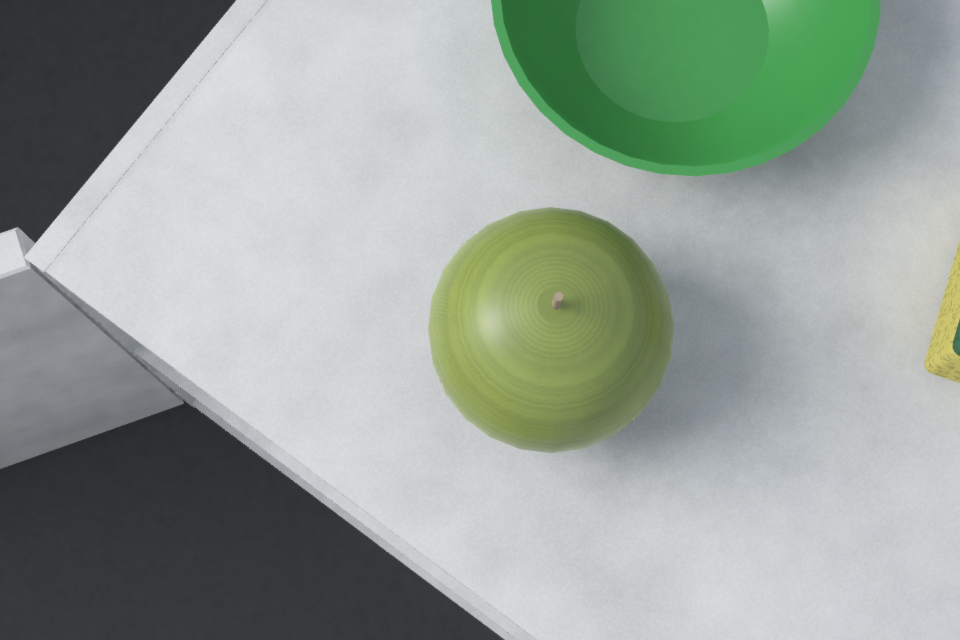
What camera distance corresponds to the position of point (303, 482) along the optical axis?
734 mm

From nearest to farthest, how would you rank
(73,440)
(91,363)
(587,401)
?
(587,401) < (91,363) < (73,440)

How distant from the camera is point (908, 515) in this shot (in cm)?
47.2

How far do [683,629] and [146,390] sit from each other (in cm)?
31.6

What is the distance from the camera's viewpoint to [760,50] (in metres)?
0.498

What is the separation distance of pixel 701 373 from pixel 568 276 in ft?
0.259

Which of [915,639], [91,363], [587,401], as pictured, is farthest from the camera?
[91,363]

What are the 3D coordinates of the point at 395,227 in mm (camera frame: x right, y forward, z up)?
(-26, 489, 29)

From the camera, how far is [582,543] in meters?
0.469

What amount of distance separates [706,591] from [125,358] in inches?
10.76

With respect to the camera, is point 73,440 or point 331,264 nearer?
point 331,264

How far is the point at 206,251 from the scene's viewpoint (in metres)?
0.487

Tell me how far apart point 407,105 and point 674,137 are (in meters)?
0.085

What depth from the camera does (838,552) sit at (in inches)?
18.47

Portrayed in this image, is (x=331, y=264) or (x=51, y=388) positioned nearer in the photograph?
(x=331, y=264)

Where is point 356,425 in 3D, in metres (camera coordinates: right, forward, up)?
(-0.037, 0.476, -0.032)

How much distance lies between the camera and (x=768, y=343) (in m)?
0.482

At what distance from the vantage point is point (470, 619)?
28.70 inches

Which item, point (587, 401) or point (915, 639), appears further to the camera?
point (915, 639)

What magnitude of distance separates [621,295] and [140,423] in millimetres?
385

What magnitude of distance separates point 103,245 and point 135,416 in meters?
0.261

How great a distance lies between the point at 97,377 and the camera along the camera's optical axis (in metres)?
0.643

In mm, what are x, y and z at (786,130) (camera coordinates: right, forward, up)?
(92, 470, 57)
